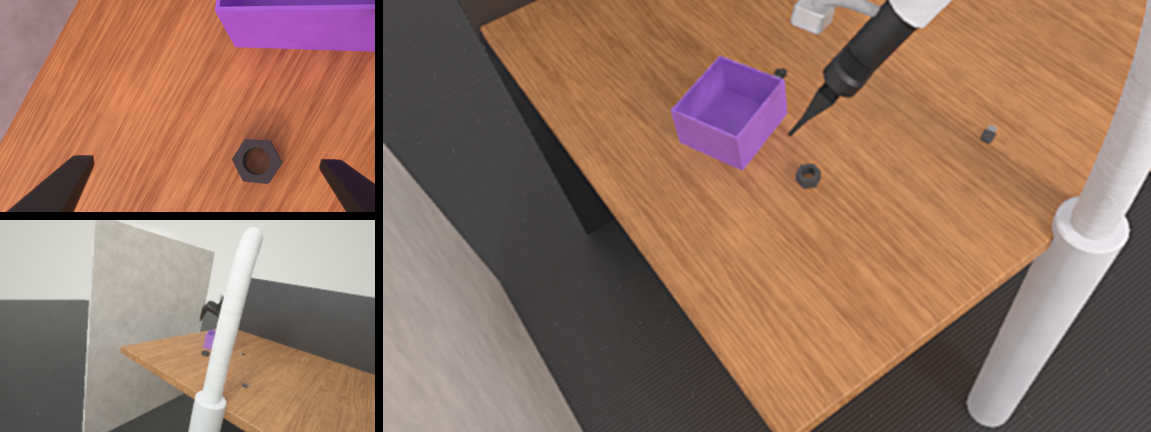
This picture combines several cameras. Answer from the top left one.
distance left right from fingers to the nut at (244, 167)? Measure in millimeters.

Right 35 millimeters

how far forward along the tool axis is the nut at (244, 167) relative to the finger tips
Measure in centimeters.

9.2 centimeters

